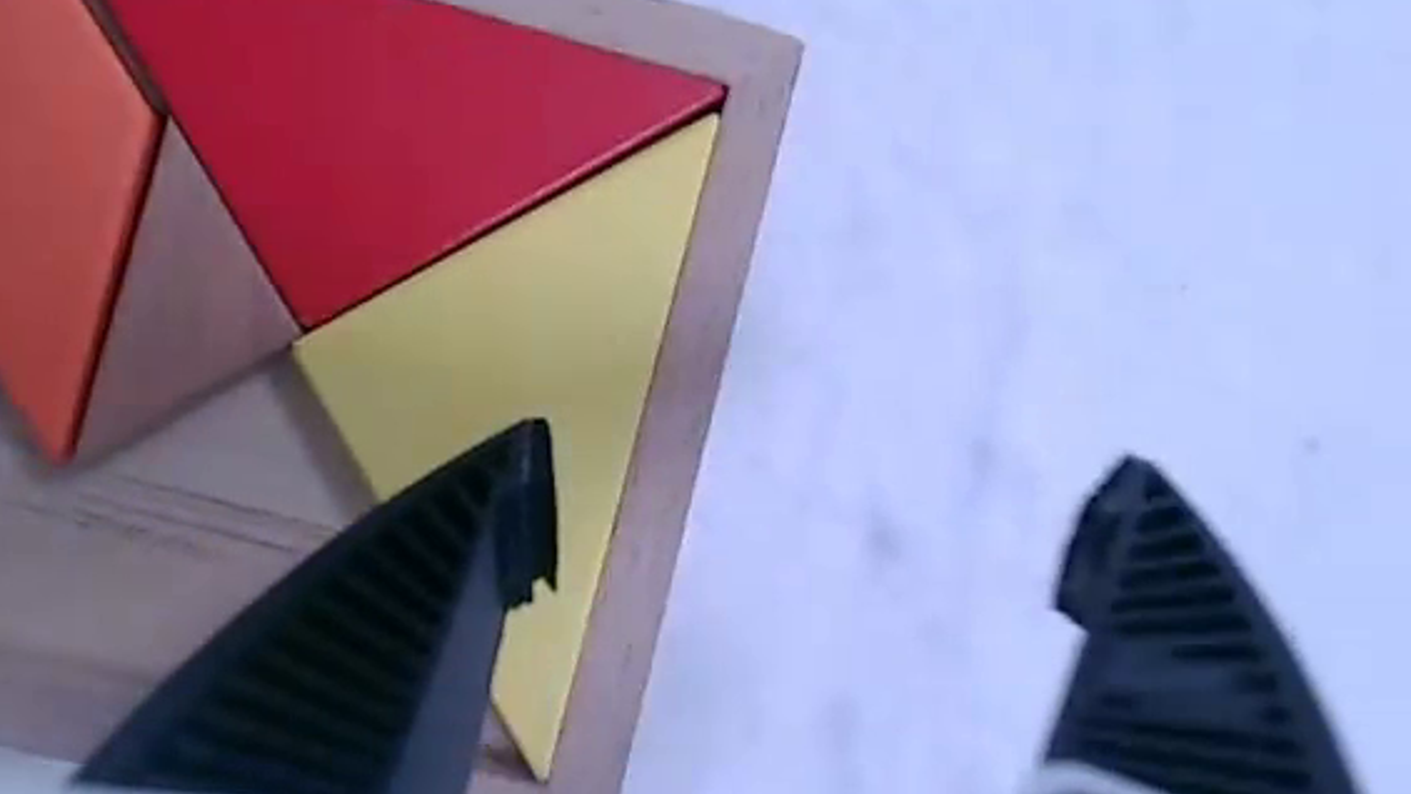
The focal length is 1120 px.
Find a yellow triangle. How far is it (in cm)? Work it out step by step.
Position in the image: (543, 323)
Edges: (301, 361), (632, 448)
Size in the image = sqrt((632 - 301)**2 + (448 - 361)**2) = 342 px
Physical size ~ 4.6 cm
Distance from the camera = focal length * physical size / size in the image = 1120 * 4.6 / 342 = 15.1 cm
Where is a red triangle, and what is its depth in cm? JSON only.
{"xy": [370, 126], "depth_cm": 15.5}
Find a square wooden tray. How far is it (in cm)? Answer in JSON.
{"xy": [3, 597], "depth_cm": 15.2}
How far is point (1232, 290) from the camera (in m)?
0.175
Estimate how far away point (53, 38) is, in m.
0.152
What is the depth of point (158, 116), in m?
0.153
